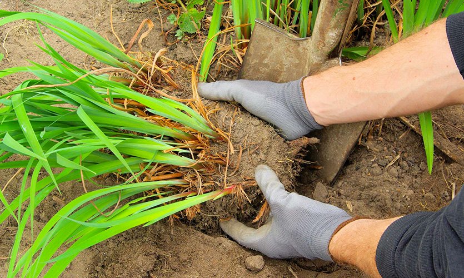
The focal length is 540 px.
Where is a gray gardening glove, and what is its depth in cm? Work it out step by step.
Position in the image: (288, 223)
Edges: (219, 223), (350, 218)
Apparent size = sqrt((350 - 219)^2 + (223 - 218)^2) = 131 px
True size ≈ 18.4 cm
Depth = focal length * true size / apparent size = 540 * 18.4 / 131 = 75.8 cm
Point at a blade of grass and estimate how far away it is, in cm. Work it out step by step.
Position in the image: (427, 137)
Edges: (424, 112), (430, 173)
Apparent size = sqrt((430 - 424)^2 + (173 - 112)^2) = 61 px
True size ≈ 8.6 cm
Depth = focal length * true size / apparent size = 540 * 8.6 / 61 = 76.1 cm
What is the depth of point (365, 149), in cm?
85.5
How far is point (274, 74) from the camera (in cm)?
83.3
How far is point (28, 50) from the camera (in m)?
0.909
